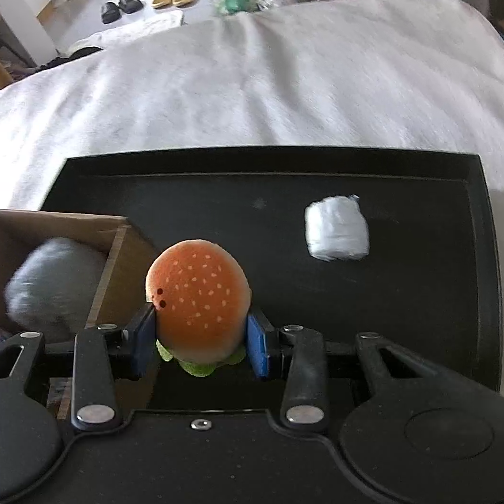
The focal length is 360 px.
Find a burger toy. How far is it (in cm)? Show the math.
Location: (198, 291)
Opposite edges: (187, 240), (214, 369)
Apparent size = sqrt((214 - 187)^2 + (369 - 240)^2) = 132 px
Real size ≈ 4.9 cm
Distance = focal length * real size / apparent size = 360 * 4.9 / 132 = 13.4 cm
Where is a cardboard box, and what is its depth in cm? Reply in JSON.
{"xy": [7, 235], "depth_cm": 27.5}
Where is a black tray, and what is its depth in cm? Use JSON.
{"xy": [426, 285], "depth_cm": 21.4}
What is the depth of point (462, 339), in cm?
18.7
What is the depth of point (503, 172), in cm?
23.0
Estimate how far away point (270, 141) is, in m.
0.338
